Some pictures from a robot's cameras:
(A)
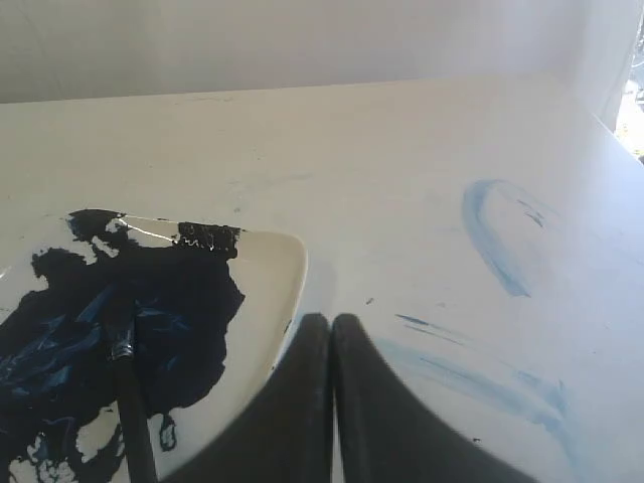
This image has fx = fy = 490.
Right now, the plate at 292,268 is 0.23 m from the gripper tips.
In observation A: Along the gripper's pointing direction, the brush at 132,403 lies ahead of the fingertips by 0.13 m.
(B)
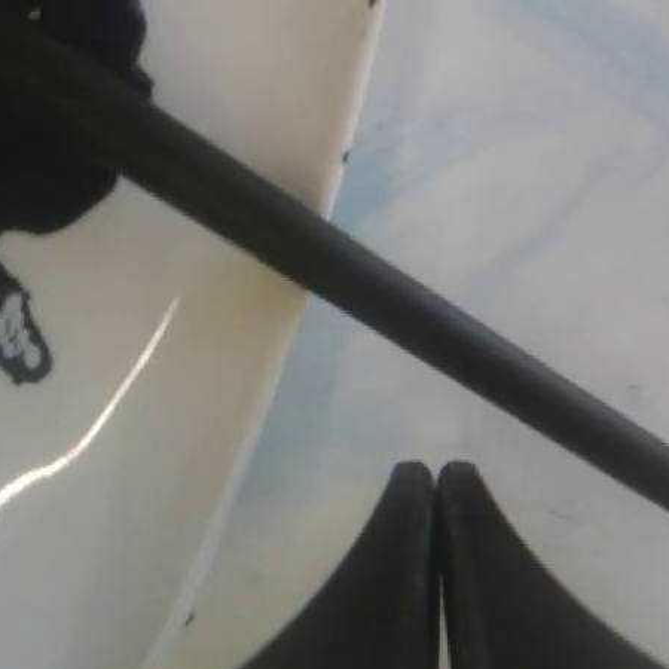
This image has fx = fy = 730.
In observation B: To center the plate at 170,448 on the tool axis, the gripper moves 0.05 m left and 0.00 m up.
